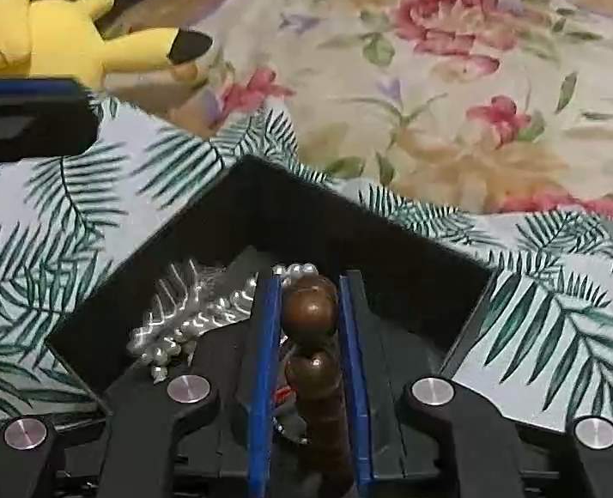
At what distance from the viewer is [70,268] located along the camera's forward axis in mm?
287

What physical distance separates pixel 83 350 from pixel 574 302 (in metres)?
0.23

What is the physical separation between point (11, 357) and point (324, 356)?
0.694 feet

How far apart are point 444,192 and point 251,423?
1.977 feet

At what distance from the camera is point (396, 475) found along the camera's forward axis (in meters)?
0.07

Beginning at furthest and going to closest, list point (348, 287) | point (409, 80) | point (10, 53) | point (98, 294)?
point (409, 80) > point (10, 53) > point (98, 294) > point (348, 287)

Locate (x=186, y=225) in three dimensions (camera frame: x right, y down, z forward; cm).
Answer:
(-5.3, -1.0, 23.1)

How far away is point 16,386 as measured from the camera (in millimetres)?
243

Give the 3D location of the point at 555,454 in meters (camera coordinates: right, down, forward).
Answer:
(0.039, 0.034, 0.074)

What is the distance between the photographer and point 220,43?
88.6 cm

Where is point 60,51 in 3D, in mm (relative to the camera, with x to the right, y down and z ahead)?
(-344, -262, 639)

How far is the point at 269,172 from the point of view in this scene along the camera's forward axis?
237mm

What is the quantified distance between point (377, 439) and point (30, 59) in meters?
0.72

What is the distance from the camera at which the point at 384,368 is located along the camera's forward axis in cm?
9.2

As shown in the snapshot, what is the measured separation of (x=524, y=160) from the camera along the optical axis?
673 millimetres

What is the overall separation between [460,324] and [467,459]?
0.15 meters

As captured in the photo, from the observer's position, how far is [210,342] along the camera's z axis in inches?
4.06

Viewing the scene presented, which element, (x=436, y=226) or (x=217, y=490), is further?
(x=436, y=226)

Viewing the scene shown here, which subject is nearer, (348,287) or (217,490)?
(217,490)

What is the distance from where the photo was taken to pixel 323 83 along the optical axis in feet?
2.69

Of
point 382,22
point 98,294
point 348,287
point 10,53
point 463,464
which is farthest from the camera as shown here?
point 382,22

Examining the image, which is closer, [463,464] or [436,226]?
[463,464]

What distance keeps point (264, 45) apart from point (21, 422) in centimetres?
92.4
